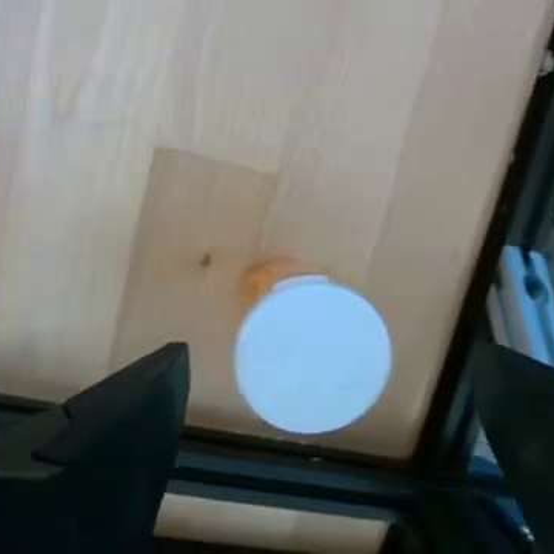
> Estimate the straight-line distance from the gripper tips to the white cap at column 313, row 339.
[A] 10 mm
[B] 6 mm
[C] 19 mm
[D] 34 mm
D
